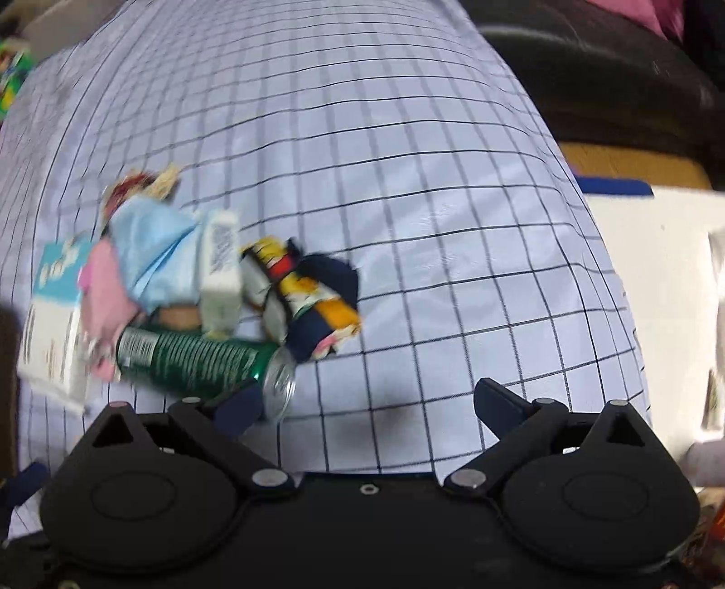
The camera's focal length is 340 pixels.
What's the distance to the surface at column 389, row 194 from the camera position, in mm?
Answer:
252 mm
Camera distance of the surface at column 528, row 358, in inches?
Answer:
8.0 in
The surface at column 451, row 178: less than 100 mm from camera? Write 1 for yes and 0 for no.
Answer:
0
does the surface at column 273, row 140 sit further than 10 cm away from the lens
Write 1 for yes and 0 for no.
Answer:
1
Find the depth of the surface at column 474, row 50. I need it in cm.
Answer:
38.7 cm
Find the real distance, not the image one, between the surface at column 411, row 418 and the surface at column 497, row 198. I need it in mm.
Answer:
178 mm
